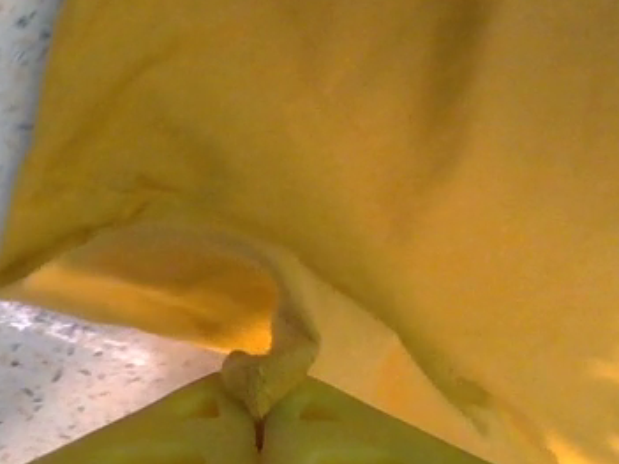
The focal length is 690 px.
[request] Tell me the distance from the viewpoint to pixel column 221, row 378. No need to be exact. Answer in a sentence.
[reply] In this image, the depth of pixel column 221, row 378 is roughly 0.09 metres.
[request] is pixel column 191, row 66 behind pixel column 611, row 270 depth-wise
[reply] No.
[request] Please verify whether the lens is less than 0.09 metres from pixel column 542, row 69.
[reply] No.
[request] Looking at this photo, what's the depth of pixel column 320, row 251? No need to be exact. Answer in a sentence.
[reply] Pixel column 320, row 251 has a depth from the camera of 0.20 metres.
[request] how far away is pixel column 542, row 69 from pixel column 320, row 251
No need to be exact. Answer in a sentence.
[reply] Measured point to point, pixel column 320, row 251 and pixel column 542, row 69 are 0.09 metres apart.
